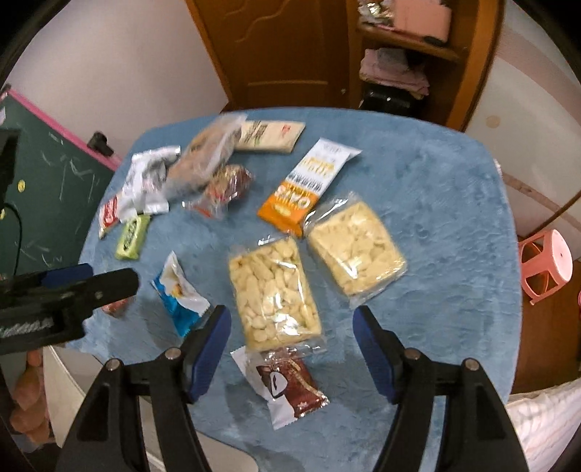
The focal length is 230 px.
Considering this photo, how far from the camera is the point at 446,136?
0.239 meters

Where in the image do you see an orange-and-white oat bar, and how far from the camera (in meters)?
[309,185], 0.216 meters

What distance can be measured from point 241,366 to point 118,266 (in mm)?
227

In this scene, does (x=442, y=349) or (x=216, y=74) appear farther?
(x=216, y=74)

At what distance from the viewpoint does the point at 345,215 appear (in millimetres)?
187

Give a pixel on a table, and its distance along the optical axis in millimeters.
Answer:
(455, 203), 200 millimeters

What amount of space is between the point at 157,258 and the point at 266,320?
0.552 feet

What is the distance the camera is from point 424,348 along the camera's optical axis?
15.3 cm

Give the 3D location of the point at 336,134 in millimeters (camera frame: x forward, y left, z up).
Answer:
(264, -59, 132)

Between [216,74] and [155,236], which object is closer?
[155,236]

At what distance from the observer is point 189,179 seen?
232 millimetres

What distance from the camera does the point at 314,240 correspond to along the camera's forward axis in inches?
7.34

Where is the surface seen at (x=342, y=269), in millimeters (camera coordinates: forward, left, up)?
(171, -41, -26)

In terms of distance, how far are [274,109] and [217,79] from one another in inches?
51.94

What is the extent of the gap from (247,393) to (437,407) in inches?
7.11

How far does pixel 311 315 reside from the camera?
158 mm

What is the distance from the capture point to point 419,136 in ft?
0.801

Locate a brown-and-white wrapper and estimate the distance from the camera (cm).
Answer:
(287, 386), 15.1 cm

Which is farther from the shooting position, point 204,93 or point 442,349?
point 204,93

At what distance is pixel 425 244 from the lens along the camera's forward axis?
0.623 ft
